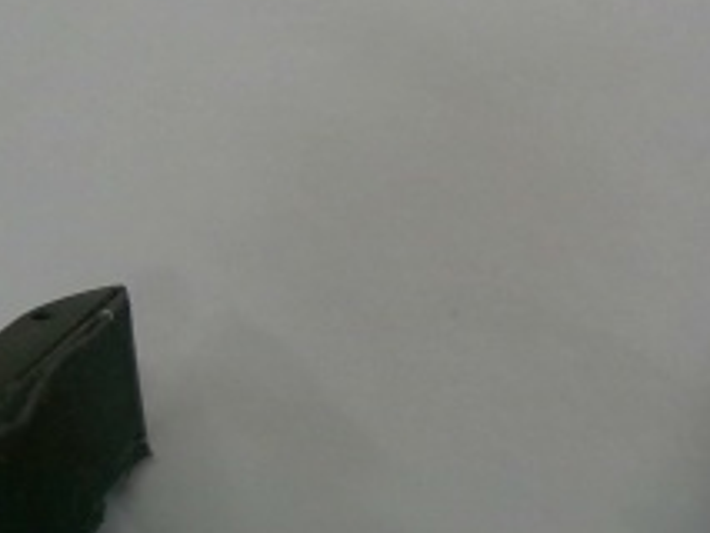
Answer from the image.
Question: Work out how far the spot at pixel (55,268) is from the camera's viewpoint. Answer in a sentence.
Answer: The estimated depth of the spot at pixel (55,268) from the camera is 0.126 m.

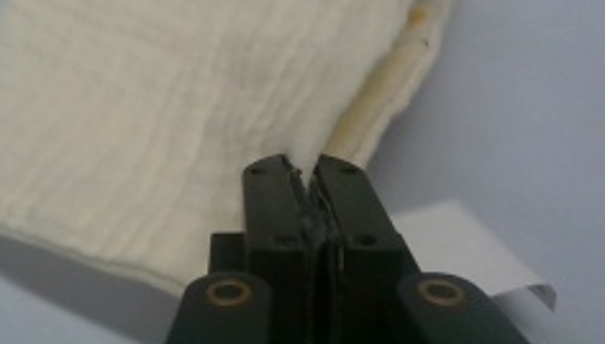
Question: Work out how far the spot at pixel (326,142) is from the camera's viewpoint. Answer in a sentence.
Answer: The estimated depth of the spot at pixel (326,142) from the camera is 0.146 m.

